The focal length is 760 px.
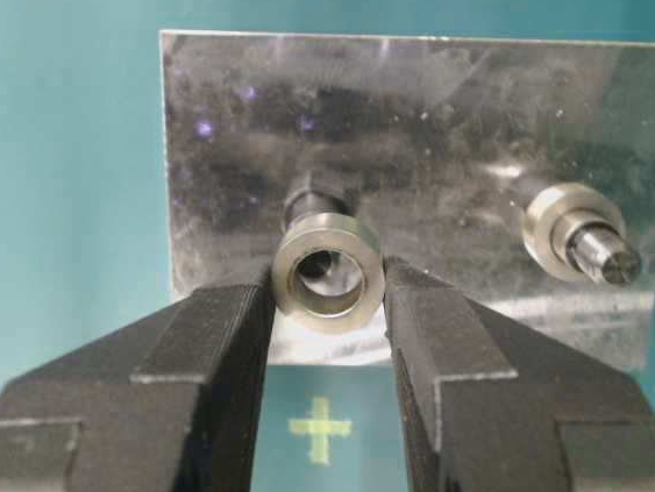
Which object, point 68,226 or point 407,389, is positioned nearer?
point 407,389

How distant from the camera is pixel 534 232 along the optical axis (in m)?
0.20

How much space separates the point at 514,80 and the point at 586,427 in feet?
0.49

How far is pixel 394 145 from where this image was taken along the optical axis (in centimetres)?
21.6

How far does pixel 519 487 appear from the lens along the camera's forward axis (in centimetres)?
7.7

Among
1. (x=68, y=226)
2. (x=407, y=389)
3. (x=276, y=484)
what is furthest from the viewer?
(x=276, y=484)

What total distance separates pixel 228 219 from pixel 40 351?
0.09m

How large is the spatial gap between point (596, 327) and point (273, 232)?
10.3 cm

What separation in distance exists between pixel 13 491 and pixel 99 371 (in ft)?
0.06

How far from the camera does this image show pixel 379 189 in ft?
0.72

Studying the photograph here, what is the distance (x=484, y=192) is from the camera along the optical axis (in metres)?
0.22

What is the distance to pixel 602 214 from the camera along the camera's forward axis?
0.634 ft

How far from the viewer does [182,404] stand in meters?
0.09

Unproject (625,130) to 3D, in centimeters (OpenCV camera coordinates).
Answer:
(8.5, -3.3, 21.5)

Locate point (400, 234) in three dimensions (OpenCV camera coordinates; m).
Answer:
(0.022, -0.003, 0.223)

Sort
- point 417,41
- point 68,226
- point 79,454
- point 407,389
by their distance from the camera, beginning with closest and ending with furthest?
point 79,454, point 407,389, point 417,41, point 68,226

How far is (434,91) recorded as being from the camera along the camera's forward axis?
212mm

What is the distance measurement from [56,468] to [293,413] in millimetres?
192

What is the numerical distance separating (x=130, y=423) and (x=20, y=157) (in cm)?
18.4

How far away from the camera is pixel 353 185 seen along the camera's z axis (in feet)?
0.72

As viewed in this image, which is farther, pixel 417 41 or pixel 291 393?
pixel 291 393

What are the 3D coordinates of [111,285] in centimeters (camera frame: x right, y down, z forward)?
(-7.2, 1.3, 25.3)
